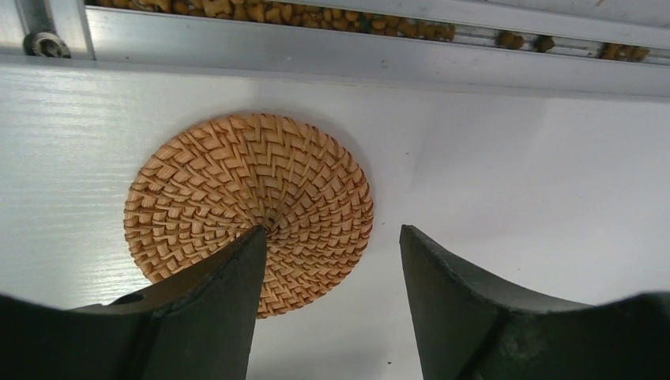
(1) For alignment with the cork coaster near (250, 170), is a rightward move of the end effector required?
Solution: no
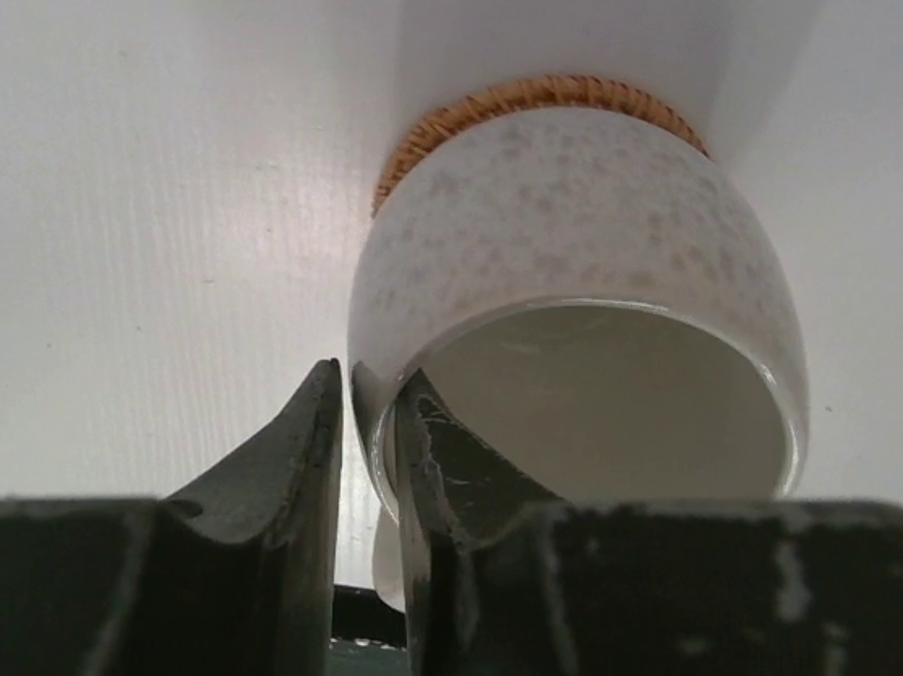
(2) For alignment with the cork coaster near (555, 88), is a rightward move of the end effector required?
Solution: yes
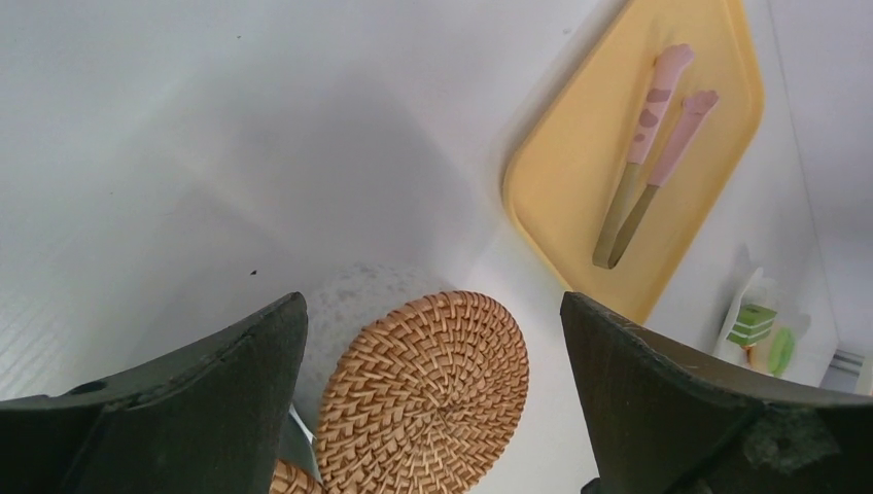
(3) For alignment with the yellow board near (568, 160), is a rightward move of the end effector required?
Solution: yes
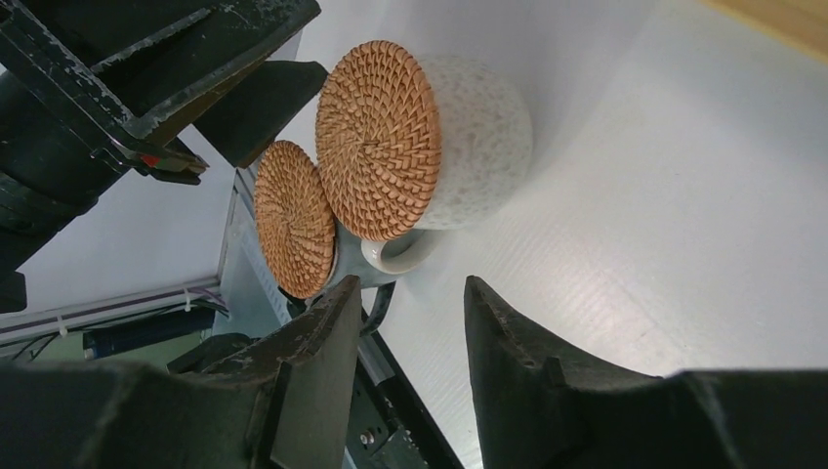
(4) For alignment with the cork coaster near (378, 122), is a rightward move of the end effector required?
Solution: no
